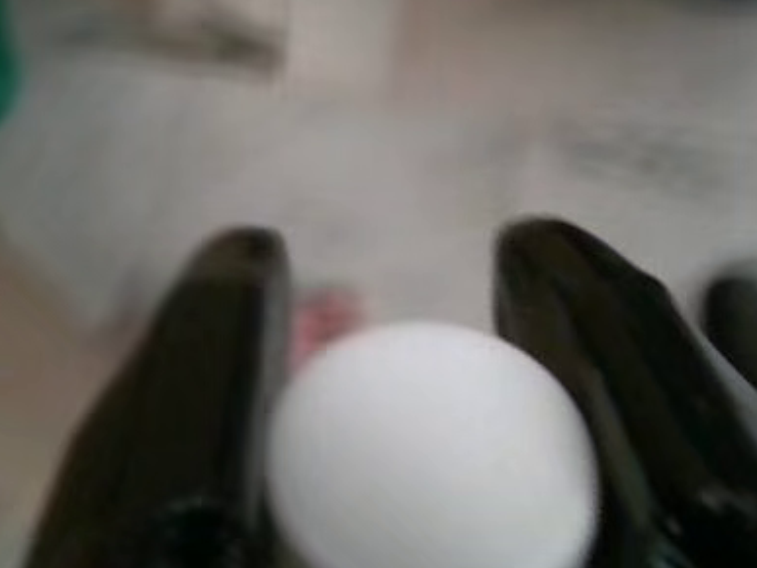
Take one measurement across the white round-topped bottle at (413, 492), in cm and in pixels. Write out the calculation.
Actual span ≈ 2.6 cm
Edges: (268, 492), (597, 492)
Span in the image = 597 − 268 = 329 px
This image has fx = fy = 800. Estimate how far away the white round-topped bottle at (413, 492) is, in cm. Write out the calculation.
Distance from the camera = focal length × actual span / span in the image = 800 × 2.6 / 329 = 6.3 cm
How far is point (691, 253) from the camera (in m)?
0.614
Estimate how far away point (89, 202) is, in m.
0.839
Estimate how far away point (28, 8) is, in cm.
87.6
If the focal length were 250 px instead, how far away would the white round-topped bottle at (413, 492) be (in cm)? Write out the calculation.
Distance from the camera = focal length × actual span / span in the image = 250 × 2.6 / 329 = 2.0 cm
